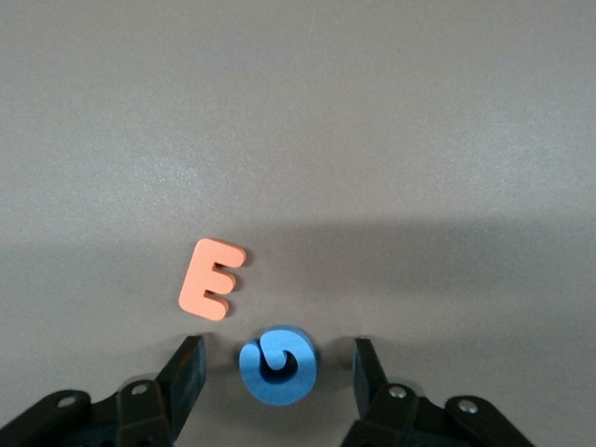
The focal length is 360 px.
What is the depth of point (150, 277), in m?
0.156
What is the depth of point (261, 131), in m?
0.154
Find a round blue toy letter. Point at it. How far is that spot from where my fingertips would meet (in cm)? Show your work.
Where the fingertips would meet: pixel (278, 363), depth ≈ 16.4 cm
Round blue toy letter: pixel (277, 363), depth ≈ 14.9 cm
Forward = object depth − fingertip depth = 14.9 − 16.4 = -1.5 cm
Right of the fingertips ≈ 0.1 cm
Down from the fingertips ≈ -0.6 cm
Distance = √(forward² + right² + down²) = √((-1.5)² + 0.1² + (-0.6)²) = 1.6 cm
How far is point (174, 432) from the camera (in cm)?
12.2
